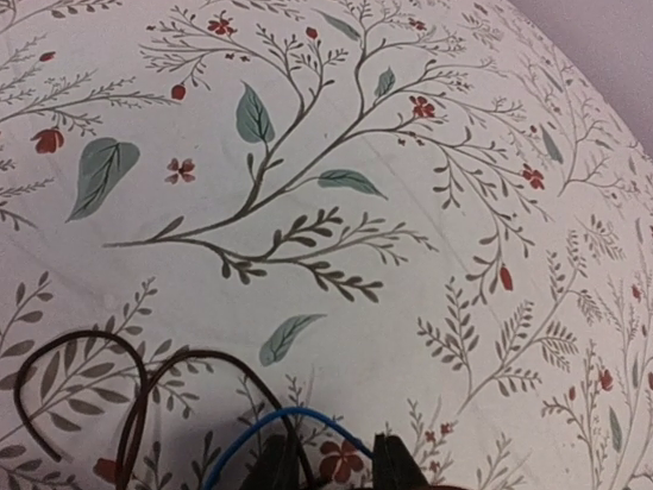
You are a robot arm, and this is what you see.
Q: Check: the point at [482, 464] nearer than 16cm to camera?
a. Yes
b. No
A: a.
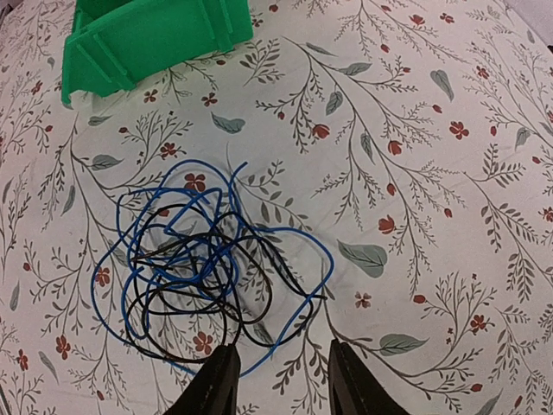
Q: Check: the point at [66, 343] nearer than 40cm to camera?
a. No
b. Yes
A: b.
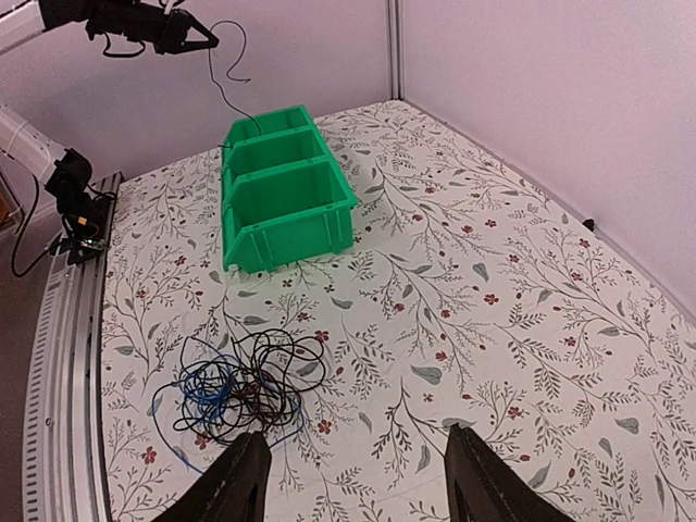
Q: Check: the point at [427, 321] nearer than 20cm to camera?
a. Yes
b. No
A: b.
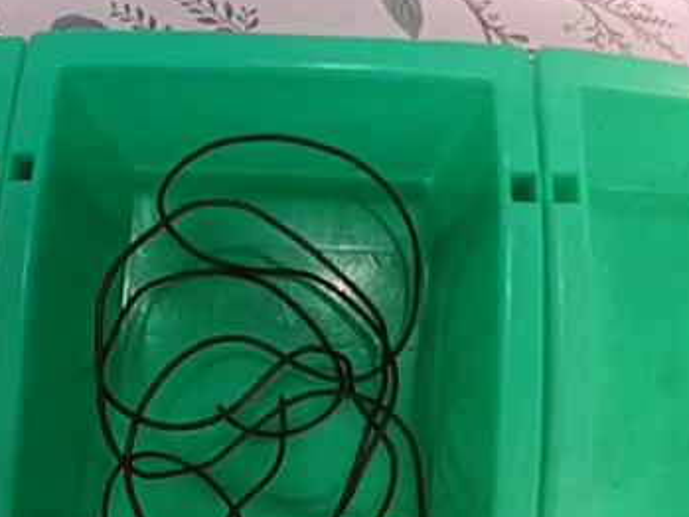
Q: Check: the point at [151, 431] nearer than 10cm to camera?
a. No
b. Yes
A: a.
